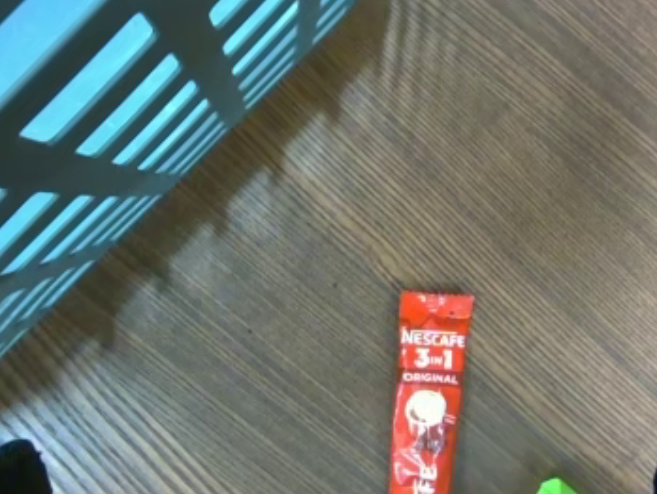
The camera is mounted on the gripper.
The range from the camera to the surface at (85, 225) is 0.200 metres.
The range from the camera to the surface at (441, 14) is 0.291 metres.
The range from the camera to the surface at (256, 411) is 0.290 metres.
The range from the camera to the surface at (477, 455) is 0.289 metres.
